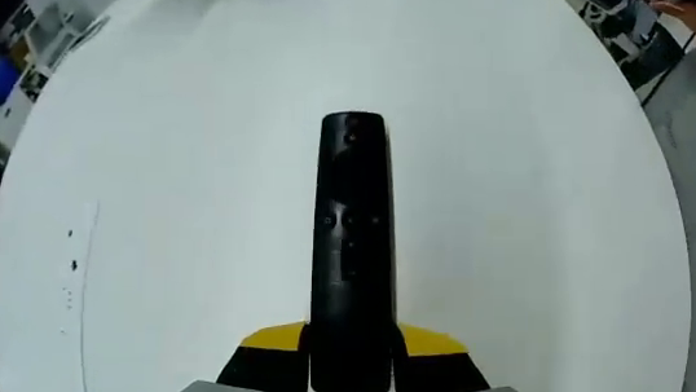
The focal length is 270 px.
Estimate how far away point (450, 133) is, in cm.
17.5
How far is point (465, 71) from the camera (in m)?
0.199
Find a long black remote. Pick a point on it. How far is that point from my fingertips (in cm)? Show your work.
Where the fingertips would meet: at (348, 292), depth ≈ 12.4 cm
Long black remote: at (351, 302), depth ≈ 11.3 cm
Ahead = object depth − fingertip depth = 11.3 − 12.4 = -1.1 cm
Right of the fingertips ≈ 0.1 cm
Down from the fingertips ≈ 0.0 cm
Distance = √(ahead² + right² + down²) = √((-1.1)² + 0.1² + 0.0²) = 1.1 cm
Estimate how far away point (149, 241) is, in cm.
15.1
